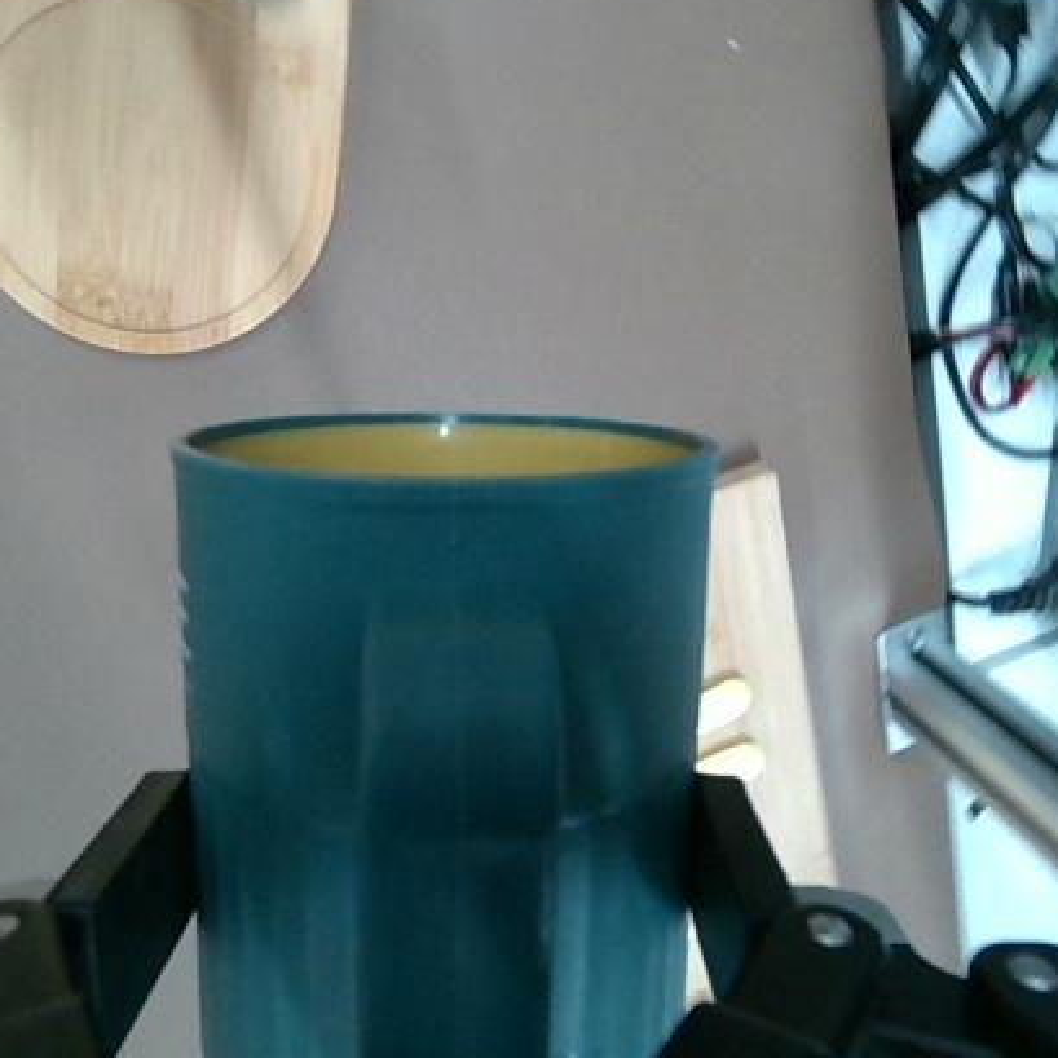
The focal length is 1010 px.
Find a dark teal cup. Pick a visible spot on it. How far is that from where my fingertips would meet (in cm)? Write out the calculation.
Where the fingertips would meet: pixel (441, 848), depth ~ 16.4 cm
Dark teal cup: pixel (448, 606), depth ~ 10.0 cm
Ahead = object depth - fingertip depth = 10.0 - 16.4 = -6.4 cm
Right of the fingertips ~ 0.5 cm
Down from the fingertips ~ -4.9 cm
Distance = sqrt(ahead**2 + right**2 + down**2) = sqrt((-6.4)**2 + 0.5**2 + (-4.9)**2) = 8.1 cm
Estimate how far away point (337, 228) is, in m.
0.396
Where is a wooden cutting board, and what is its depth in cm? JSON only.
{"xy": [143, 122], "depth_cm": 35.7}
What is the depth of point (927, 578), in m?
0.525
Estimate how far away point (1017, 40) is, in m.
0.435
